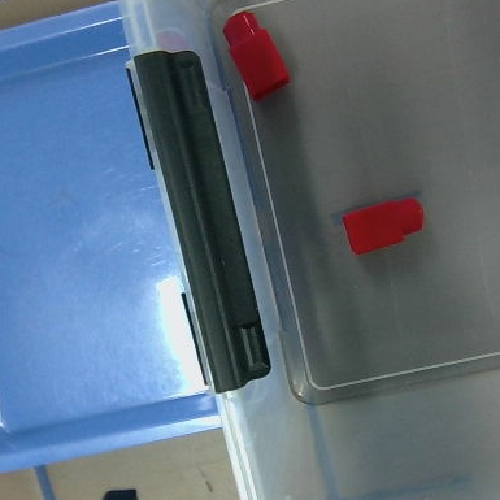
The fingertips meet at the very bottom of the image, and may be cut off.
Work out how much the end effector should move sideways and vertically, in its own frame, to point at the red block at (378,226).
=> 6.0 centimeters right, 6.5 centimeters up.
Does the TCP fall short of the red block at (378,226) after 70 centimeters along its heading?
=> No.
